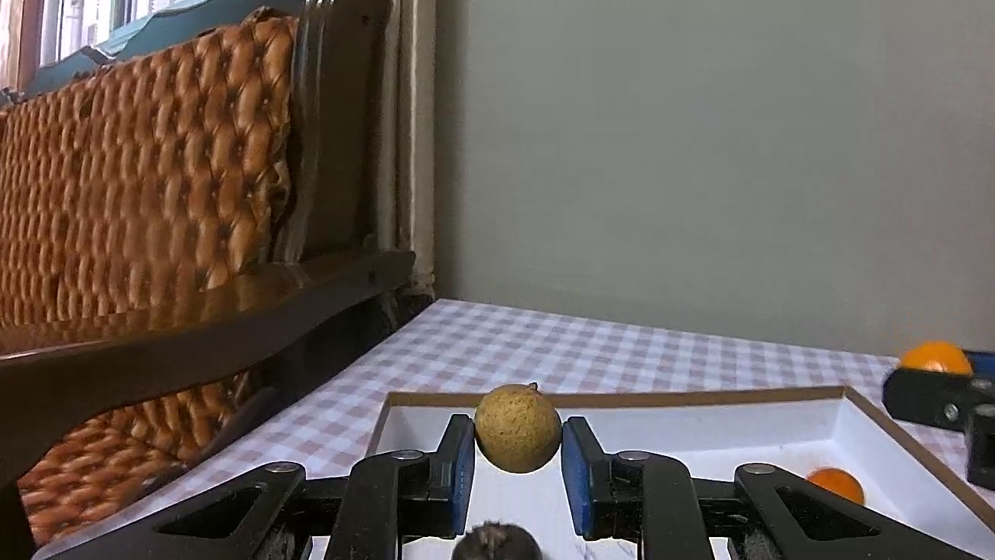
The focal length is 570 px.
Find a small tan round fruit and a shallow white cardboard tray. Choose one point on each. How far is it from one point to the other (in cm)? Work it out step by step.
Small tan round fruit: at (517, 421), depth ~ 14.3 cm
Shallow white cardboard tray: at (801, 432), depth ~ 37.4 cm
Offset in the image plane ~ 21.9 cm
Depth offset = 37.4 - 14.3 = 23.1 cm
Distance = sqrt(offset in the image plane**2 + depth offset**2) = sqrt(21.9**2 + 23.1**2) = 31.8 cm
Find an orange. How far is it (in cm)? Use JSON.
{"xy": [933, 356], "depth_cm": 16.2}
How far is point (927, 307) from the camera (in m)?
0.545
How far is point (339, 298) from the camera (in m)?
0.537
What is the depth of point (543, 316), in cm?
65.0
